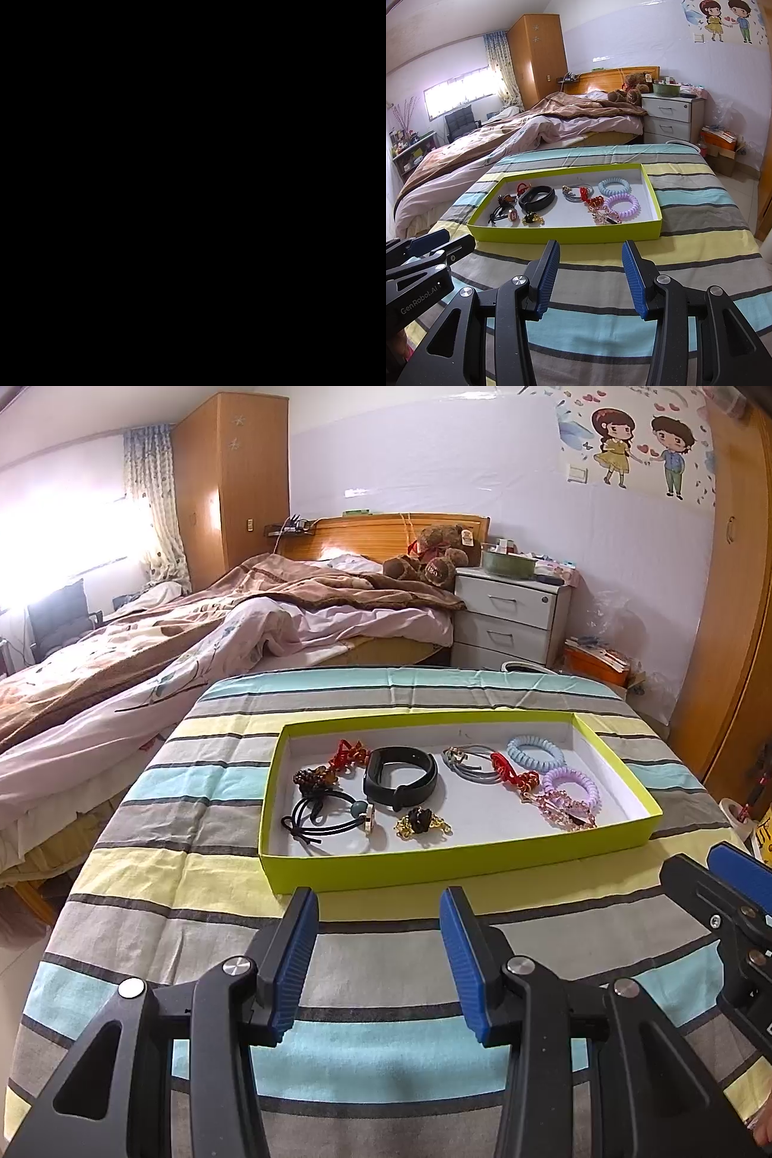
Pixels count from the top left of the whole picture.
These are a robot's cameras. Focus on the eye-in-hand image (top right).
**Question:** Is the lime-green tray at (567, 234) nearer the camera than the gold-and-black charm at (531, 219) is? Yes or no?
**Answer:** Yes

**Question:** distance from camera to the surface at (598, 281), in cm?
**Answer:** 17.8 cm

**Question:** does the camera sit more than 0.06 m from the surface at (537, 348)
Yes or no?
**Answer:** Yes

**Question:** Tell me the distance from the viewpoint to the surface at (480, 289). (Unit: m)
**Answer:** 0.183 m

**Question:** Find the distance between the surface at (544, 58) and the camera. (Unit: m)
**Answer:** 1.996 m

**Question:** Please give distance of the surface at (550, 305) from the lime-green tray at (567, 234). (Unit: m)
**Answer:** 0.087 m

